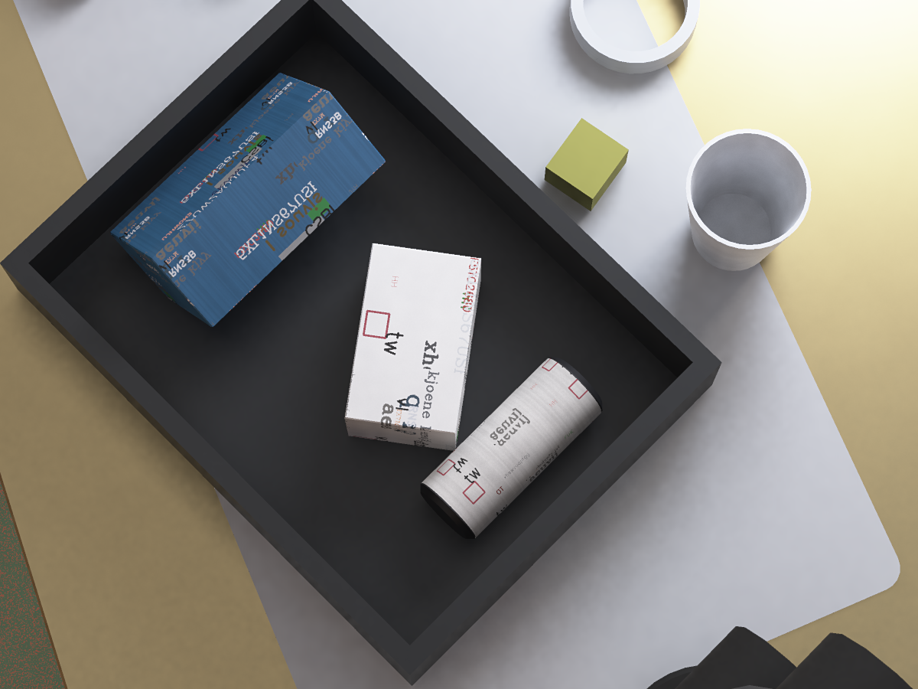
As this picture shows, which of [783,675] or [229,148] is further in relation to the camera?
[229,148]

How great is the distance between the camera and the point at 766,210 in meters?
1.890

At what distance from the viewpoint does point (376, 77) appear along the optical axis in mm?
1885

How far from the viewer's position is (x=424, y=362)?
70.99 inches

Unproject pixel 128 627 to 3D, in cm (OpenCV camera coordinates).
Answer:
(-23.0, 19.6, 183.1)

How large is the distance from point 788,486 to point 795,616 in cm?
9.2

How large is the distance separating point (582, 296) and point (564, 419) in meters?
0.112

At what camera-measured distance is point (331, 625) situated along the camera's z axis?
183.0 cm

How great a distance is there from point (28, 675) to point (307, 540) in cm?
72.0

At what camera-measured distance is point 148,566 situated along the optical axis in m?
1.840

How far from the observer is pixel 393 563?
1.837 m

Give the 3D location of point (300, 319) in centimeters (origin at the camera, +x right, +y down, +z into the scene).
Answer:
(-11.3, -1.8, 187.6)

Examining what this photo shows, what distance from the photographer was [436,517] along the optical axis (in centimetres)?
184.4

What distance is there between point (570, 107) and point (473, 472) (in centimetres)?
29.3

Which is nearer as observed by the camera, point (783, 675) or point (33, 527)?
point (783, 675)

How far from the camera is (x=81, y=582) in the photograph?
1.838 meters
